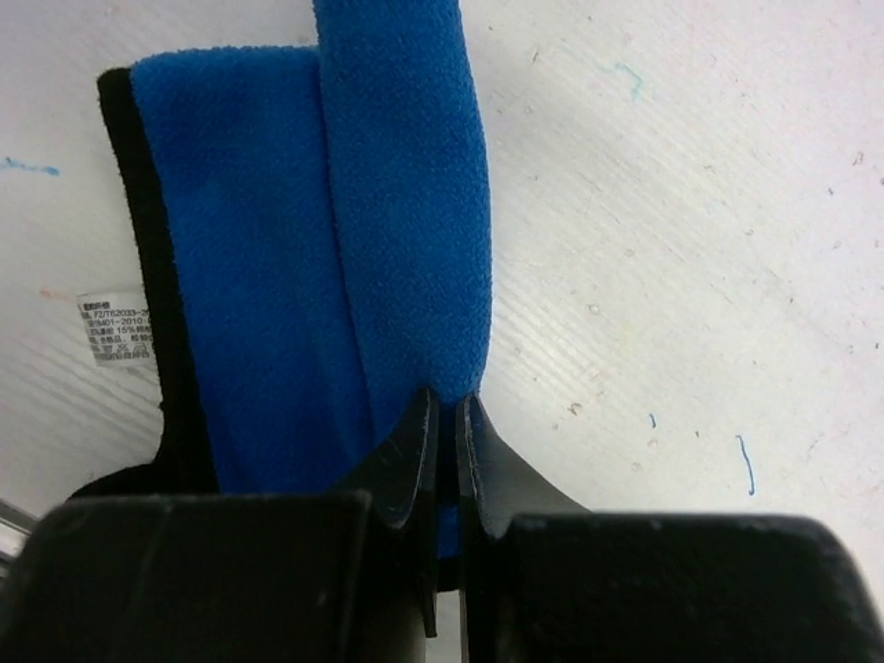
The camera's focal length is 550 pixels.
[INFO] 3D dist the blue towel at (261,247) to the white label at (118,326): 4.8cm
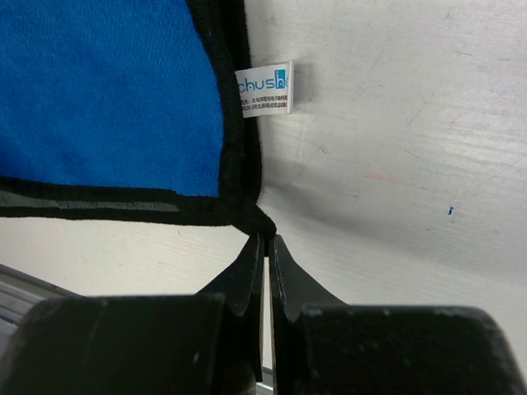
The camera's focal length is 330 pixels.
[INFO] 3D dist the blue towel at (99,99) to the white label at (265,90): 9.0cm
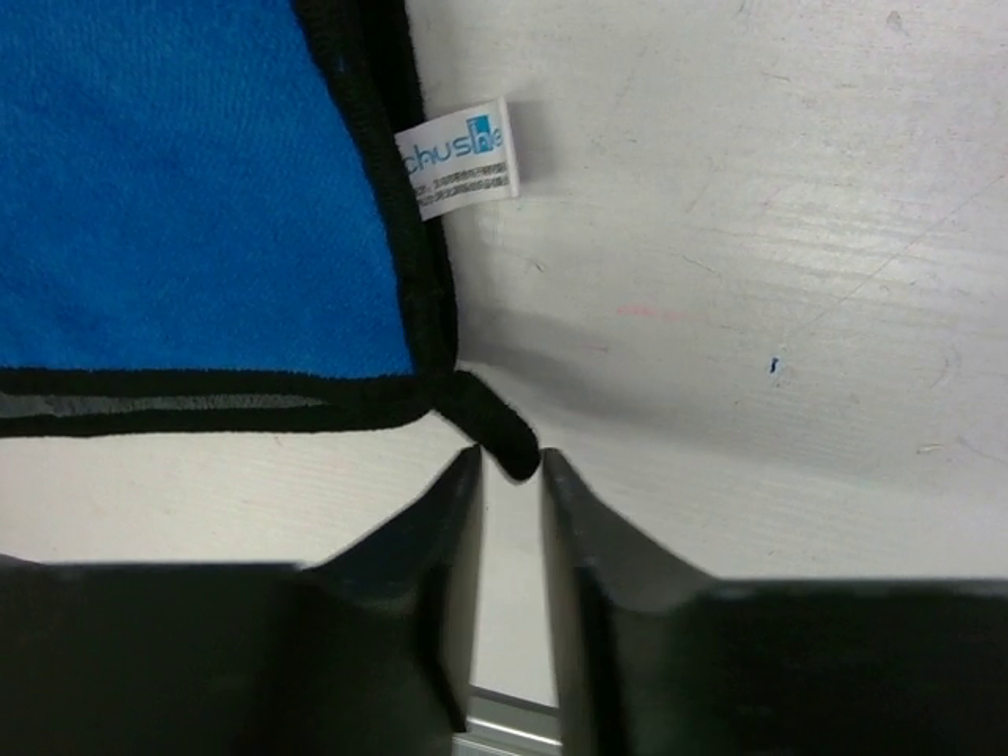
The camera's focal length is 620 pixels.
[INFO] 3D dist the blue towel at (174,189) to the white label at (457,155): 7.4cm
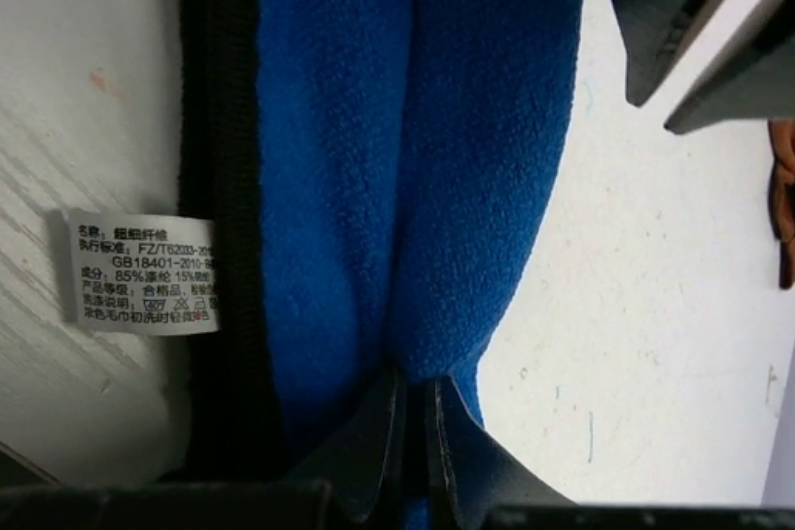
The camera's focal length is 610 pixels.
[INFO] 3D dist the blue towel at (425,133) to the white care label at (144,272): 6.5cm
